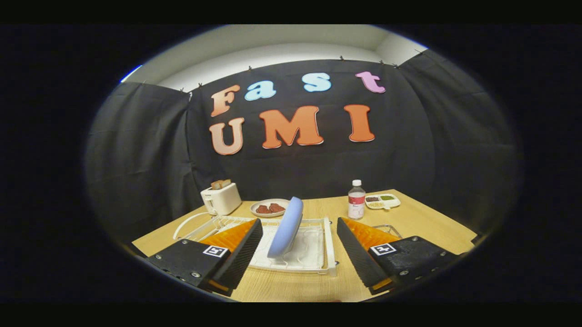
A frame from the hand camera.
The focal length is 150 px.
Query: Which is further into the scene, the bottle at pixel [356, 200] or the toaster at pixel [221, 199]?
Result: toaster
Query: Please tell me whether the white dish rack at pixel [313, 254] or pixel [390, 167] is farther from the camera.
Result: pixel [390, 167]
Query: What's the distance to pixel [349, 80] from the camera position? (Unit: cm)
Result: 71.3
Query: Now find how far the white dish rack at pixel [313, 254] is from the bottle at pixel [356, 200]. (Unit: cm)
Result: 25.2
Query: What's nearer the camera in this picture, pixel [266, 248] or pixel [299, 175]?
Result: pixel [266, 248]
Query: Pixel [359, 102]: more than 30 centimeters from the lens or not?
Result: Yes
Query: How far from the camera would you say pixel [255, 90] is? (Unit: cm)
Result: 81.2
Query: Looking at this photo, what's the depth of pixel [348, 151]? (Unit: cm)
Result: 78.4
